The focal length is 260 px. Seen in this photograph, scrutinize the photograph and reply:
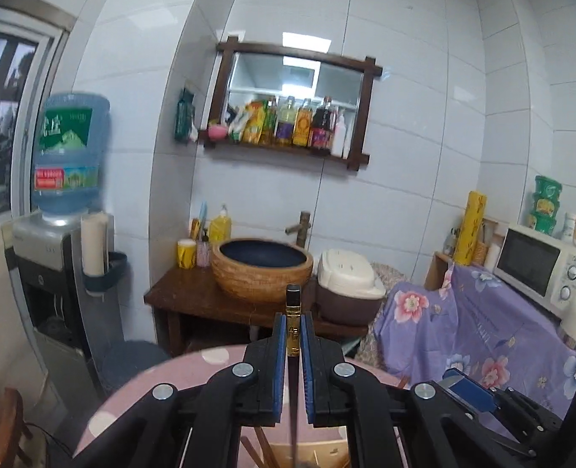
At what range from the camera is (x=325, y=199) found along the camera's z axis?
46.47 inches

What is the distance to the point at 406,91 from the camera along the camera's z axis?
1048 millimetres

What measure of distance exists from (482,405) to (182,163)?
1128mm

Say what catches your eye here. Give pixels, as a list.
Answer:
- metal spoon (293, 308)

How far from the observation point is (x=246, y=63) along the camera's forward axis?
1032 mm

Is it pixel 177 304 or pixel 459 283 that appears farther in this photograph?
pixel 459 283

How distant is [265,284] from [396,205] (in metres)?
0.775

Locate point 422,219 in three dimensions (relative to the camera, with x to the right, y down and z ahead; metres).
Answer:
(0.689, -0.086, 1.204)

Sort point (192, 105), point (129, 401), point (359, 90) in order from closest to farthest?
point (129, 401), point (192, 105), point (359, 90)

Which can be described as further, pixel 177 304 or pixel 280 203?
pixel 280 203

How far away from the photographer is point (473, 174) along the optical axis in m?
1.139

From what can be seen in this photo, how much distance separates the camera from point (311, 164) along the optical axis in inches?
45.03

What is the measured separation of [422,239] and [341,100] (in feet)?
2.657

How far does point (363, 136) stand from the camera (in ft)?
3.542

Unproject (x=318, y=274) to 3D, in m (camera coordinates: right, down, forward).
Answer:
(0.100, 0.132, 0.845)

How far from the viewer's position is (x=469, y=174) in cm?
114.0

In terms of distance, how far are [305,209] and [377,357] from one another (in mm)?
711

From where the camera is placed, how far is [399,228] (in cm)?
121.5
